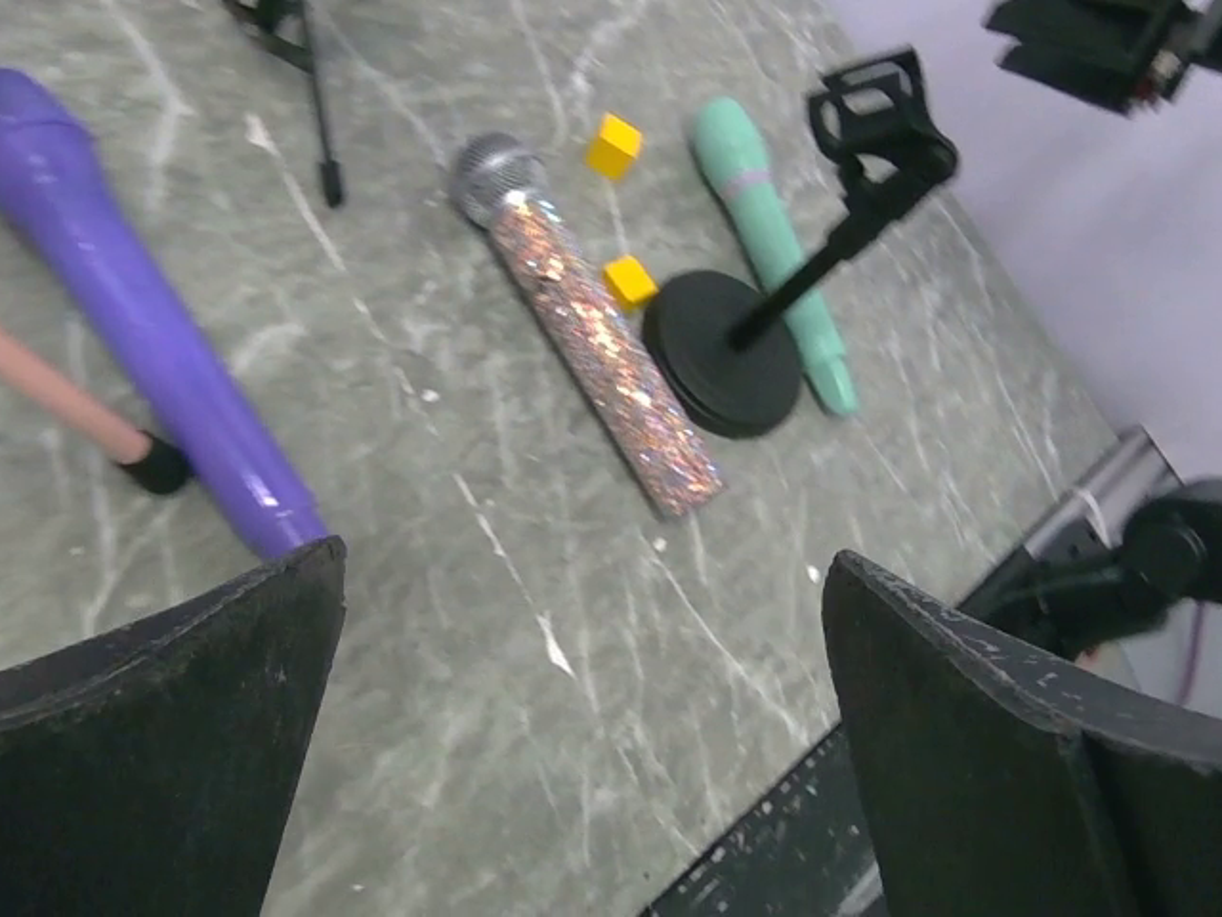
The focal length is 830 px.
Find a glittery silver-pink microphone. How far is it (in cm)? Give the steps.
Location: (495, 190)
Opposite edges: (469, 141), (707, 499)
Span in pixels = √((707 - 469)² + (499 - 141)²) = 430 px
True span ≈ 22.7 cm
Depth = focal length · true span / span in pixels = 830 · 22.7 / 430 = 43.8 cm
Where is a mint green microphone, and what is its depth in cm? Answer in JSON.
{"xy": [726, 138], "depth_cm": 55.9}
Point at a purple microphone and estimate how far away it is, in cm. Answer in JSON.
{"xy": [23, 144], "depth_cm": 31.5}
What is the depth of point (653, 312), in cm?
49.1
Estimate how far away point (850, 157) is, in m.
0.400
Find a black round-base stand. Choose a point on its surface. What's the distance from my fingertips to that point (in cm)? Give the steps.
Where the fingertips would meet: at (580, 560), depth ≈ 14.9 cm
Black round-base stand: at (737, 386), depth ≈ 49.7 cm
Forward = object depth - fingertip depth = 49.7 - 14.9 = 34.8 cm
Right of the fingertips ≈ 8.0 cm
Down from the fingertips ≈ -6.4 cm
Distance = √(forward² + right² + down²) = √(34.8² + 8.0² + (-6.4)²) = 36.3 cm
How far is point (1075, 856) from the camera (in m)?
0.068
